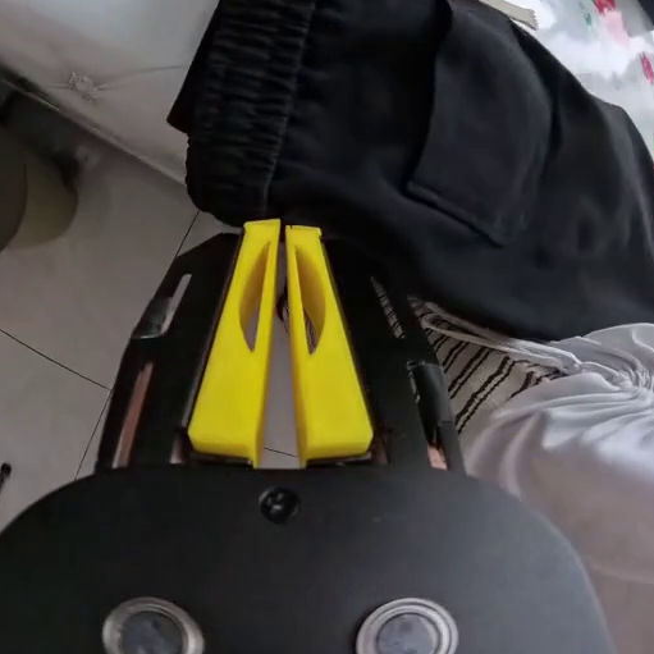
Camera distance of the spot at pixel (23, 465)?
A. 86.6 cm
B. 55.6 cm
A
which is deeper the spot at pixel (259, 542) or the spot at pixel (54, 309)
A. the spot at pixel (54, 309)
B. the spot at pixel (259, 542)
A
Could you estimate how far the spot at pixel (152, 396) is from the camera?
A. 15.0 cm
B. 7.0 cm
B
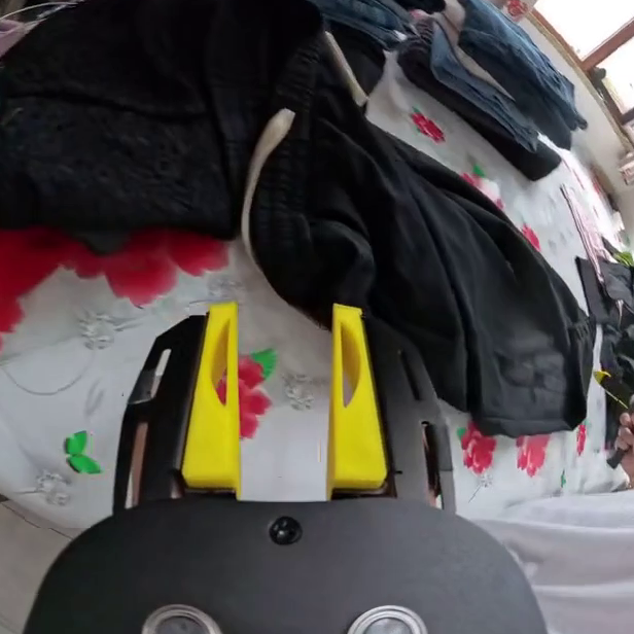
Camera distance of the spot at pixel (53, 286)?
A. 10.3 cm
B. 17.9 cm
B
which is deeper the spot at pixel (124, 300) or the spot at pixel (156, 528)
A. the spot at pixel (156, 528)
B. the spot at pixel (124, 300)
B
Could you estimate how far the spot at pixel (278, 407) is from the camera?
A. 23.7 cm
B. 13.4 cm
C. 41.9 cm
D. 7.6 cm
A
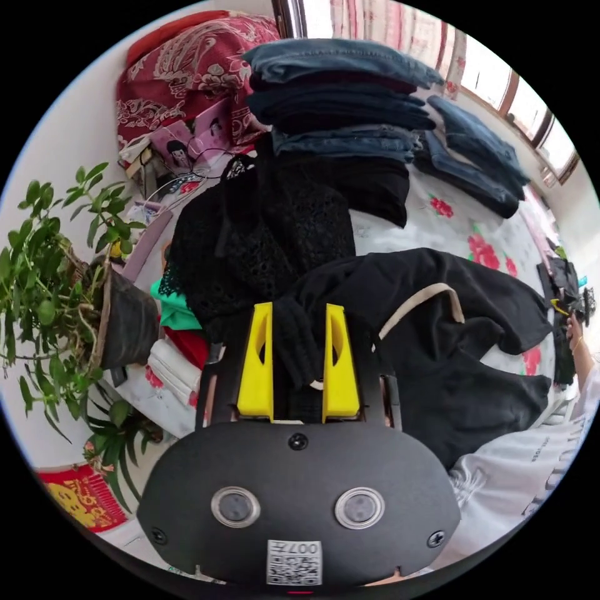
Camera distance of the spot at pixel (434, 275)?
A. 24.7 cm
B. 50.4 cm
A
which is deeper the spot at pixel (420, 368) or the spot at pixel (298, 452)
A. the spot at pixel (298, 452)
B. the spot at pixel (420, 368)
B
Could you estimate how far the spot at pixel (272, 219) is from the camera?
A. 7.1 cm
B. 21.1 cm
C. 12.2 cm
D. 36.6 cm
B
